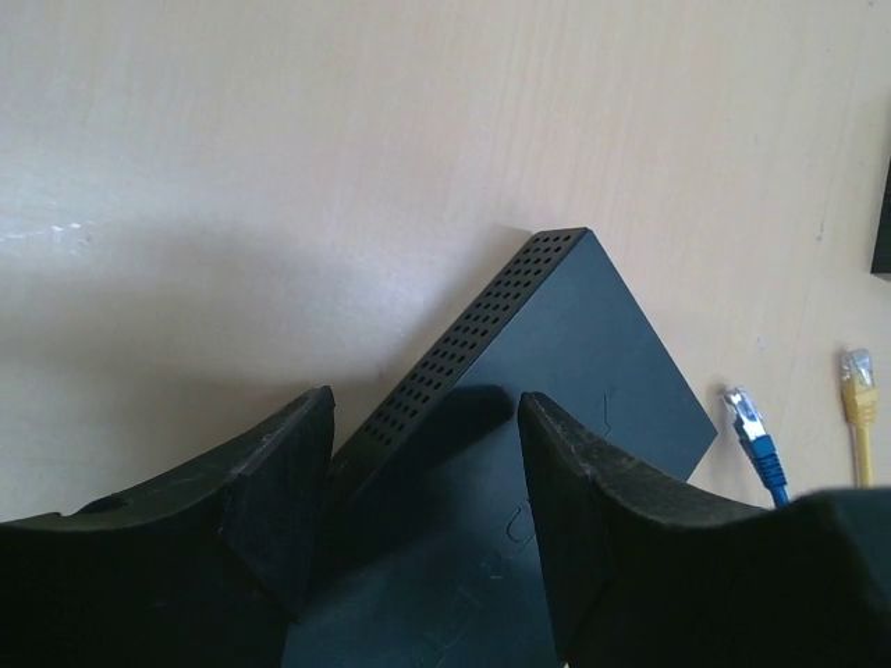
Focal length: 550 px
how much to nudge the hand left or right for the yellow connector
No need to be exact. -> 230 millimetres right
Would the yellow connector remain out ahead of the end effector after it moves 100 millimetres forward? Write 1 for yes and 0 for no. -> 0
